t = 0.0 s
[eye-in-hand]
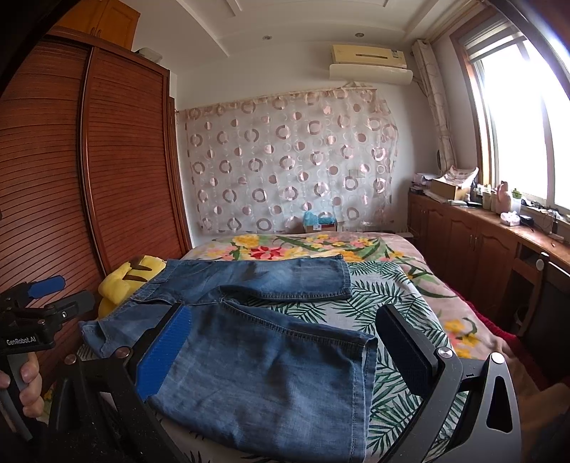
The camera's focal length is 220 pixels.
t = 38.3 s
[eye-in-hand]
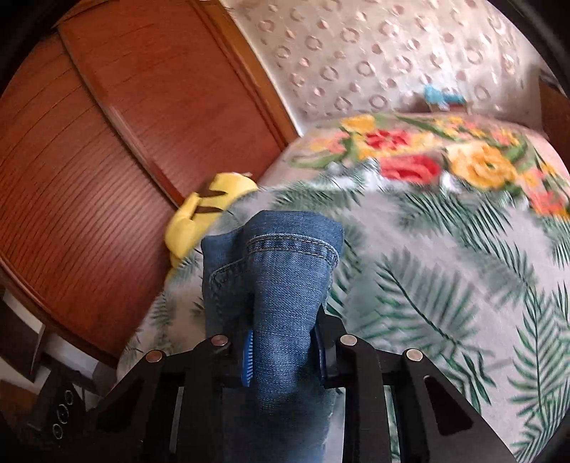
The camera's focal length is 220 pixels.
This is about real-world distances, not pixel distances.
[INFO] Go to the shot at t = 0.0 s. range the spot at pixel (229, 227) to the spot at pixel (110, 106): 1.75 m
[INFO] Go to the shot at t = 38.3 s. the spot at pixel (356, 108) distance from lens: 1.61 m
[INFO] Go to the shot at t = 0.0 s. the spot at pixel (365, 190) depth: 2.02 m
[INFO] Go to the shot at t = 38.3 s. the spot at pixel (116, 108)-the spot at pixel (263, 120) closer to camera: the spot at pixel (116, 108)
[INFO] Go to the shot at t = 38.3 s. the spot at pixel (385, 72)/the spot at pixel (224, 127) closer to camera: the spot at pixel (224, 127)
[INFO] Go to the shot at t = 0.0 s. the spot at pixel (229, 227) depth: 2.40 m
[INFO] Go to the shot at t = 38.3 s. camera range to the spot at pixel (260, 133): 1.09 m
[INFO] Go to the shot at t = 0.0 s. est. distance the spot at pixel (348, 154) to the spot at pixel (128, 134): 1.84 m
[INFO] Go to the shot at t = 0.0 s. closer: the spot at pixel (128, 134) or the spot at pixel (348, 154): the spot at pixel (128, 134)
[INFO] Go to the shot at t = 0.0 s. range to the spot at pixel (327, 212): 2.18 m
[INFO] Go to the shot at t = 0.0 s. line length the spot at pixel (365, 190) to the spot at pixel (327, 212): 0.44 m
